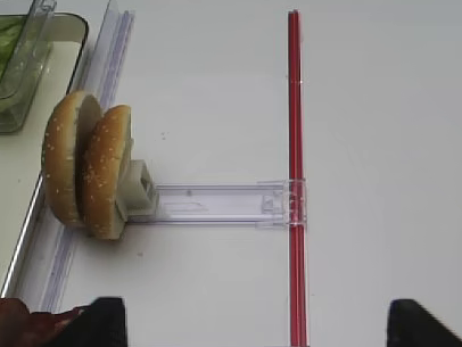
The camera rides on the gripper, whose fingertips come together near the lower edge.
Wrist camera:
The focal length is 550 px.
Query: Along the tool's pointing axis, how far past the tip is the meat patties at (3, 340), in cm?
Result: 14.5 cm
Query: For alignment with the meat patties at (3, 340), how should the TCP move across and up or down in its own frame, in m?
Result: left: 0.132 m, then down: 0.108 m
